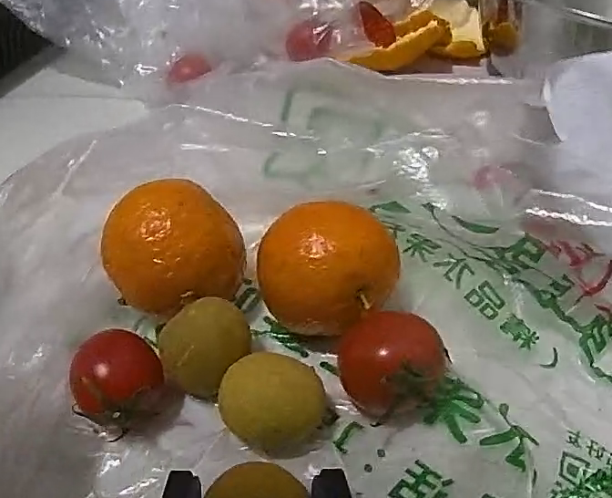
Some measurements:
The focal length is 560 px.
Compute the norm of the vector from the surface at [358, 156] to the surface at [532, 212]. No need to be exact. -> Roughly 5 cm.
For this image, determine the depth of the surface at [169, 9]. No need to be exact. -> Depth: 29 cm.
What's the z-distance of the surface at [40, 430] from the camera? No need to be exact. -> I'd say 13 cm.
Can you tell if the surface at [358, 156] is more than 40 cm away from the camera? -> No
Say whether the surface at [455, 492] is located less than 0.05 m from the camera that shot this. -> No
